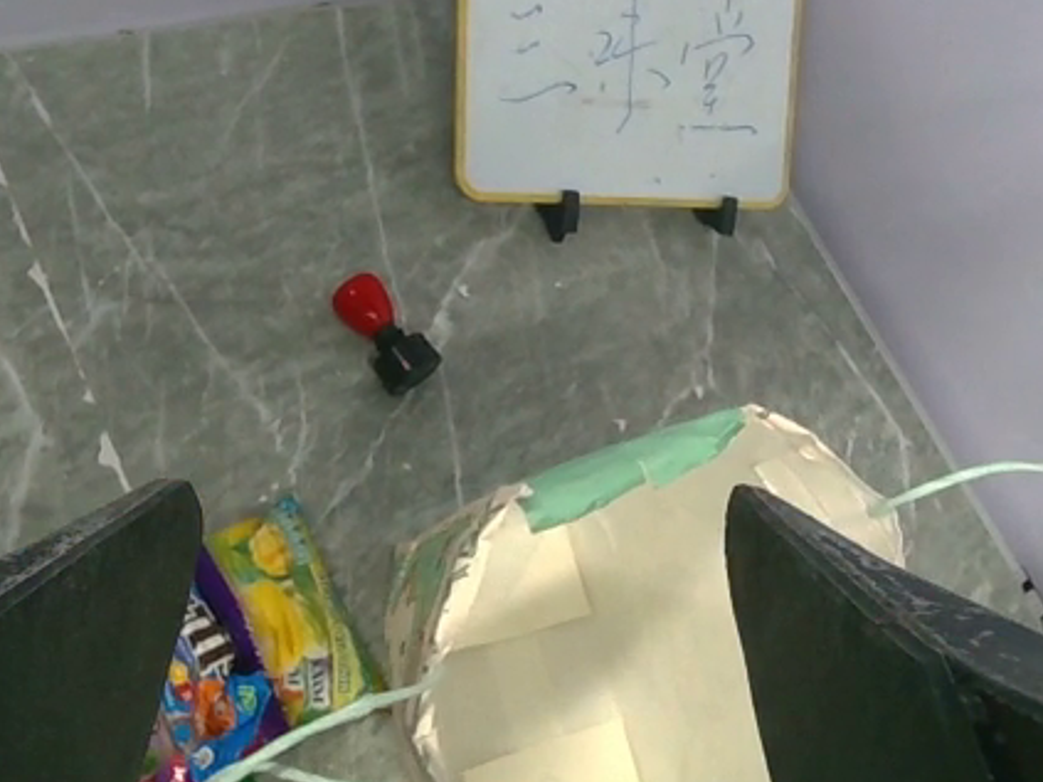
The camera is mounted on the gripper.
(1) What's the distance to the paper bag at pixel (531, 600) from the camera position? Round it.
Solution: 58 centimeters or so.
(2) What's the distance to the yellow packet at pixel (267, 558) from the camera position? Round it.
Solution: 53 centimeters or so.
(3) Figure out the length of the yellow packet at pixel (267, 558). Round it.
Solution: It comes to about 11 centimeters.
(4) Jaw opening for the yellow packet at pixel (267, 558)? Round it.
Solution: I'd put it at 5 centimeters.
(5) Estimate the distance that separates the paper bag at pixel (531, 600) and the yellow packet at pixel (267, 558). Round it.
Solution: I get 16 centimeters.
